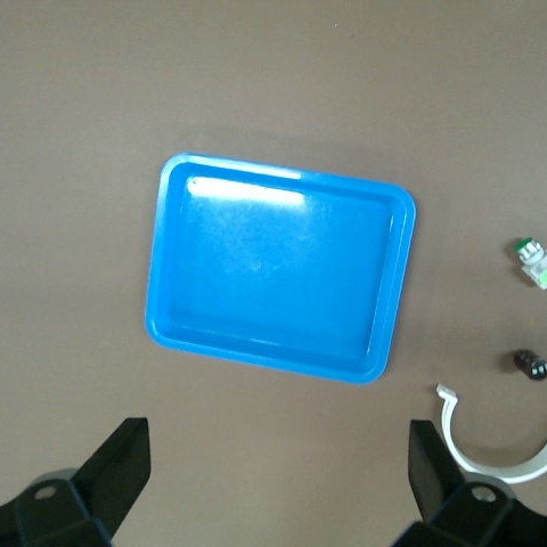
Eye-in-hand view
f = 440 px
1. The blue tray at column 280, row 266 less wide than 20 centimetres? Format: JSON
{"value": false}
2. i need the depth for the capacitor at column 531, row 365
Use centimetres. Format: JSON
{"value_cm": 55.4}
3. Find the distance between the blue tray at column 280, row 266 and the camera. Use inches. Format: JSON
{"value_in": 23.8}
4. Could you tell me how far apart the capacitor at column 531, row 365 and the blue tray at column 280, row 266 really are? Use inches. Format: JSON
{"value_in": 13.7}
